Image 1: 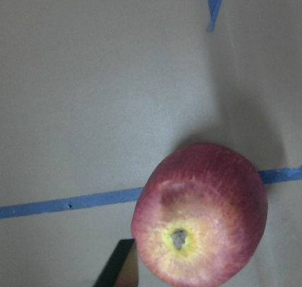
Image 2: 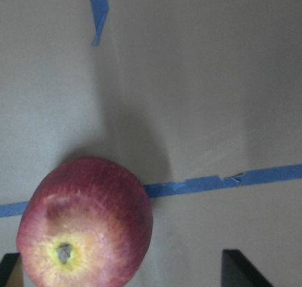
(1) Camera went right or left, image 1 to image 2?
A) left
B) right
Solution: B)
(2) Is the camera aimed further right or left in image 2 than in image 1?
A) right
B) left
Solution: A)
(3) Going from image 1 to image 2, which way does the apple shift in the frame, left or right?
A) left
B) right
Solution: A)
